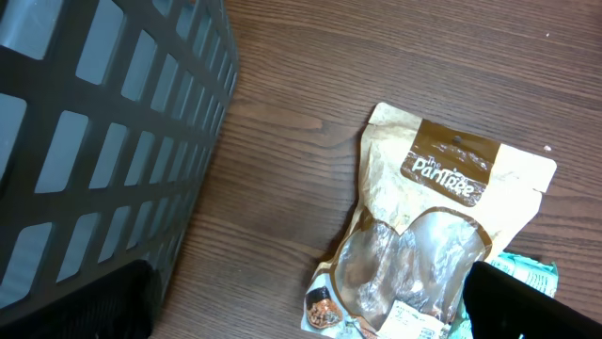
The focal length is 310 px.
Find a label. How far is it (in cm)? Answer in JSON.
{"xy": [450, 159], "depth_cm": 26.2}
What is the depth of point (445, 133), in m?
0.278
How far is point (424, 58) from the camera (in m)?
0.301
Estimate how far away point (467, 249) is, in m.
0.260
